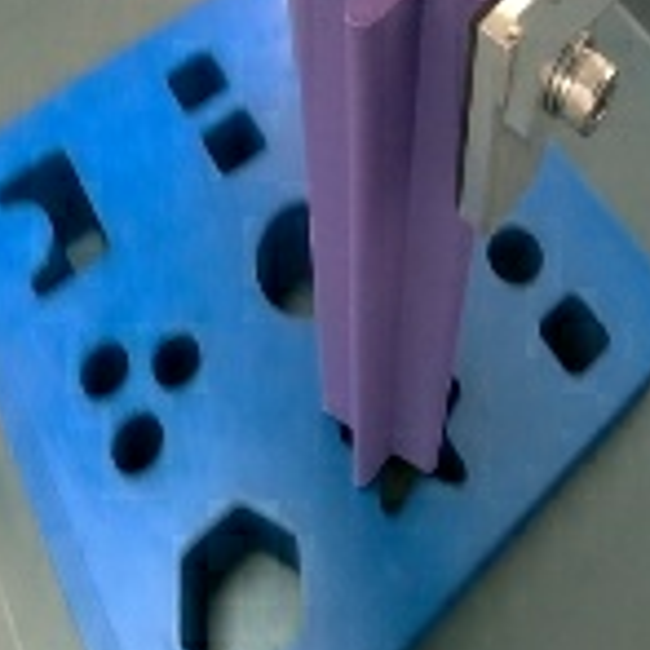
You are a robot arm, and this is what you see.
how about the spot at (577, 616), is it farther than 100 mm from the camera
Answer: yes
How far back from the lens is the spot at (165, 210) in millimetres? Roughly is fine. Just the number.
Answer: 284
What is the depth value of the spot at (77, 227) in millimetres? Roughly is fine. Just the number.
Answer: 334
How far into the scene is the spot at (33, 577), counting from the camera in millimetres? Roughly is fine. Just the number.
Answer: 285
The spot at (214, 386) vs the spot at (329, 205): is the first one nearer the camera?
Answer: no
